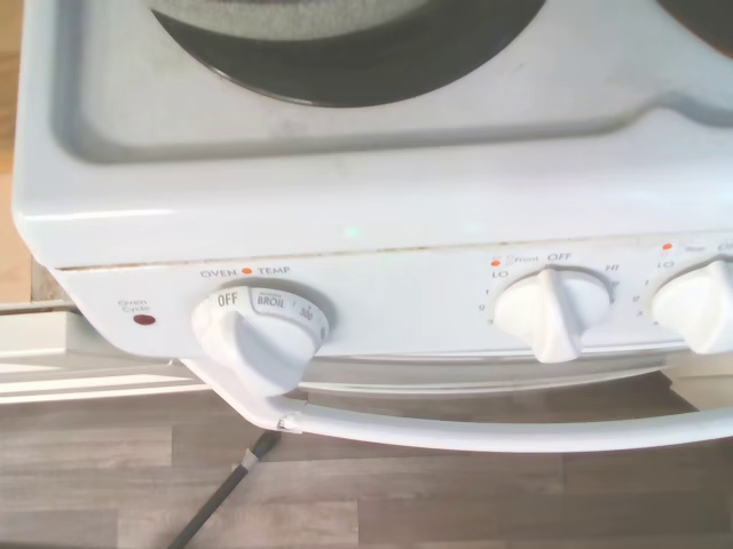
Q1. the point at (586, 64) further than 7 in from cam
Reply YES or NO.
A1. YES

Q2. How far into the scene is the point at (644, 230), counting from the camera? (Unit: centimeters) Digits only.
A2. 27.3

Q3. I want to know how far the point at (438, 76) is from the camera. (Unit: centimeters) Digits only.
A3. 27.4

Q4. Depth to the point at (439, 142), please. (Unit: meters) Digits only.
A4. 0.276

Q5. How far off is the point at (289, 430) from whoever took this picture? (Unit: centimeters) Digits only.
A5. 40.1

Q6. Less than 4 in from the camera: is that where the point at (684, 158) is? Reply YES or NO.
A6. NO

